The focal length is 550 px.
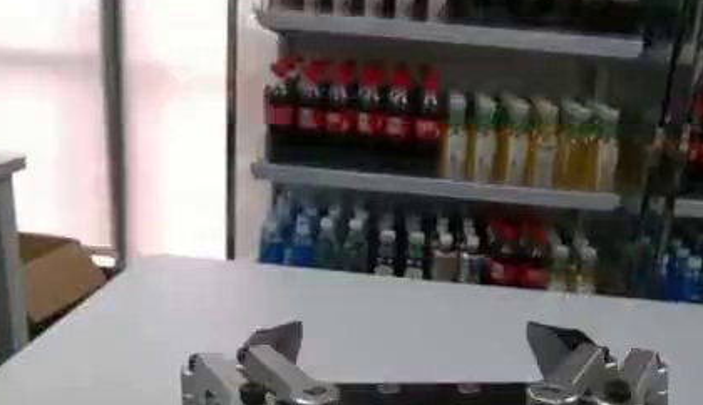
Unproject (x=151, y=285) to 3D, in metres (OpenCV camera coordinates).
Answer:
(-0.197, 0.082, 0.560)

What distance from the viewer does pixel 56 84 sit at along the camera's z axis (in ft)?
6.669

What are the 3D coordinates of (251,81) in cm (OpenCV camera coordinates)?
(-23.2, -28.6, 131.5)

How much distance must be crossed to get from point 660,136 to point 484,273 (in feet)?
1.710

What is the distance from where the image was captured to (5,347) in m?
1.094

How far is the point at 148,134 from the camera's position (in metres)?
2.042

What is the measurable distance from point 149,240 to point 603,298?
6.192 ft

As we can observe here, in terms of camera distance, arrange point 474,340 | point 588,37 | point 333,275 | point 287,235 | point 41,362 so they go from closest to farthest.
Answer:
point 41,362 < point 474,340 < point 333,275 < point 588,37 < point 287,235

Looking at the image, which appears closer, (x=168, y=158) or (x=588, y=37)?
(x=588, y=37)

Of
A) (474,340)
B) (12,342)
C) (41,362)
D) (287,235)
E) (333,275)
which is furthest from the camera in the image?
(287,235)

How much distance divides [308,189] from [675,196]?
0.947 m

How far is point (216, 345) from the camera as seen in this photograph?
1.518 feet

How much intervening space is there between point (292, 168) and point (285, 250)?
0.713 feet

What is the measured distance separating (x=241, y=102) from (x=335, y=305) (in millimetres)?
855

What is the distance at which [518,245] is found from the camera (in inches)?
53.93

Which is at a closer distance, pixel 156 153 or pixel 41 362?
pixel 41 362

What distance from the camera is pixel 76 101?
2042 mm

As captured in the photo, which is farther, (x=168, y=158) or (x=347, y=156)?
(x=168, y=158)

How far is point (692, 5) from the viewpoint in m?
1.051

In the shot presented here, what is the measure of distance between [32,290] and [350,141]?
3.930 ft

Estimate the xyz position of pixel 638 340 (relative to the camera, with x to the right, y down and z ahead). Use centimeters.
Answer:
(26.9, 12.9, 50.0)

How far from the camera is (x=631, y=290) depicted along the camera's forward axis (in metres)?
1.242

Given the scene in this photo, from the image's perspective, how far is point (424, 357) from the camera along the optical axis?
46.1cm
